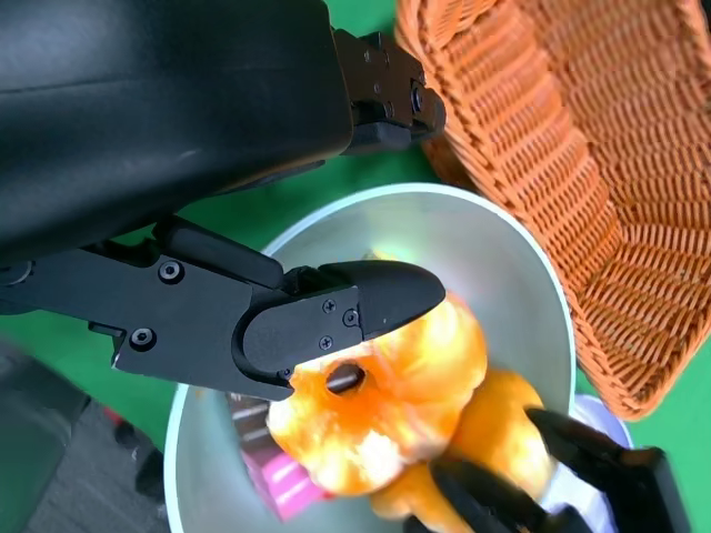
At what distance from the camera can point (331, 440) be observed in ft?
0.63

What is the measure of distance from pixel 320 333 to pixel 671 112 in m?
0.30

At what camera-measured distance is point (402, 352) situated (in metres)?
0.19

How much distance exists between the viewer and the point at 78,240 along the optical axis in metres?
0.07

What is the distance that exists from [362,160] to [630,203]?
0.22 metres

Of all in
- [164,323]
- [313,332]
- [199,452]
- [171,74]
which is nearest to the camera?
[171,74]

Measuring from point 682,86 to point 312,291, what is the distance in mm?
290

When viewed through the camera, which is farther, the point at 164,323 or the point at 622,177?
the point at 622,177

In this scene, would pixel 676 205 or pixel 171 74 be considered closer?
pixel 171 74

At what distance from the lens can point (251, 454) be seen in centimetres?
19.1

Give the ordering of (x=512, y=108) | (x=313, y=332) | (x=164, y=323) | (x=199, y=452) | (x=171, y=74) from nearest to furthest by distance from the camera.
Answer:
(x=171, y=74) → (x=164, y=323) → (x=313, y=332) → (x=199, y=452) → (x=512, y=108)

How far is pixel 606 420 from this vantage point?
346mm

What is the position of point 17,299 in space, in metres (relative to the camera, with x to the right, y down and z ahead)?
(-0.062, 0.006, 0.077)

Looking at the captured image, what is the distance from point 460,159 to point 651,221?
22.9 cm

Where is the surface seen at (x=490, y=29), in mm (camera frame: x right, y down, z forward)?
(83, -156, 284)

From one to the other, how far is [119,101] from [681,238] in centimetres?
38.5

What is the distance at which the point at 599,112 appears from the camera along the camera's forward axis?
12.25 inches

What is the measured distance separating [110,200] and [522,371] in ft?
0.78

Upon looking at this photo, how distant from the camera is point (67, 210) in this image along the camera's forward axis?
62 mm

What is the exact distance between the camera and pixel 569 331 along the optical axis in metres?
0.22

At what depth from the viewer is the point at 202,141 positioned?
0.07 meters

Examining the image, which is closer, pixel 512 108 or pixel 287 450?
pixel 287 450

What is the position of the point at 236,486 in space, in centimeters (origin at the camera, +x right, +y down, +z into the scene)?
(-5.8, 10.0, 19.8)
